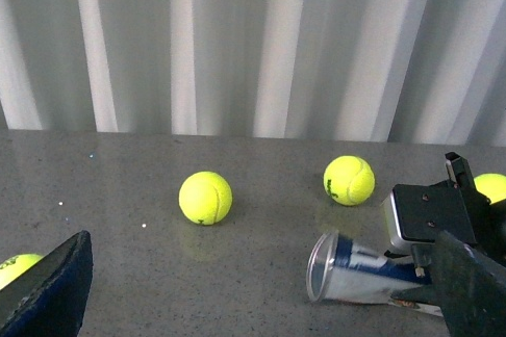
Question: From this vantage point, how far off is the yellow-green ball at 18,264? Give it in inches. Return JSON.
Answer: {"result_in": 15.0}

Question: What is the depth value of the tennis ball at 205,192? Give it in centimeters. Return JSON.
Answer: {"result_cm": 50.4}

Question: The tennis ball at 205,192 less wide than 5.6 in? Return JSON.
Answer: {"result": true}

